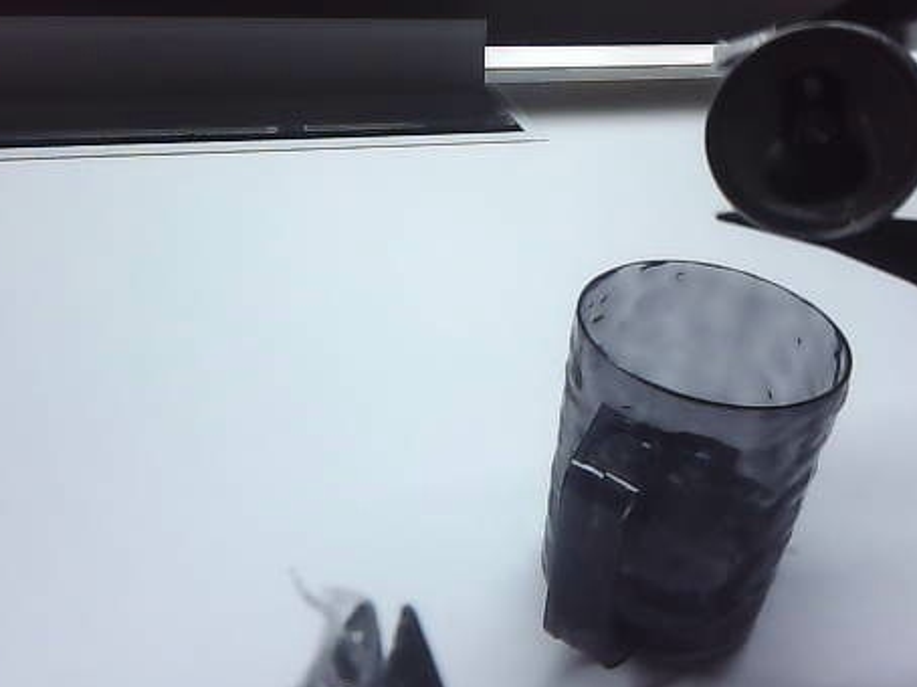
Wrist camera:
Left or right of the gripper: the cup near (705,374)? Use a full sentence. To center on the cup, the arm must translate right.
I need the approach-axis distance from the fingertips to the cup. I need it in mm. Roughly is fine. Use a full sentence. Looking down the gripper's axis, the fingertips are behind the cup by 185 mm.
